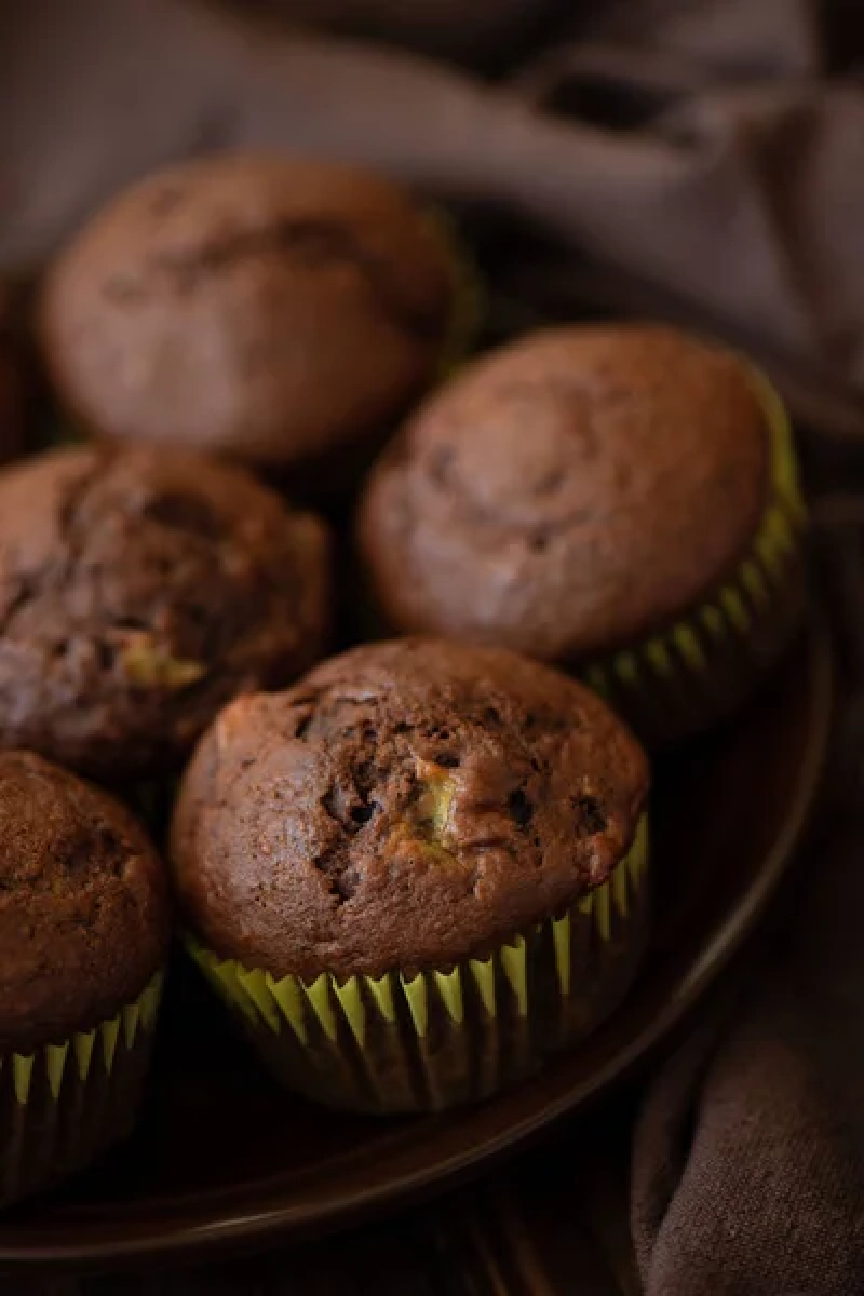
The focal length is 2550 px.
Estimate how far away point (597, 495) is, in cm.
41.4
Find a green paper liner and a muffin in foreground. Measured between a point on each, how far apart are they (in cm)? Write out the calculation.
Green paper liner: at (448, 1007), depth ≈ 36.8 cm
Muffin in foreground: at (417, 869), depth ≈ 36.3 cm
Difference in the image plane ≈ 2.1 cm
Depth difference = 36.8 - 36.3 = 0.5 cm
Total distance = sqrt(difference in the image plane^2 + depth difference^2) = sqrt(2.1^2 + 0.5^2) = 2.2 cm
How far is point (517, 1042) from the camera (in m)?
0.376
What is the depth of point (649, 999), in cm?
38.6
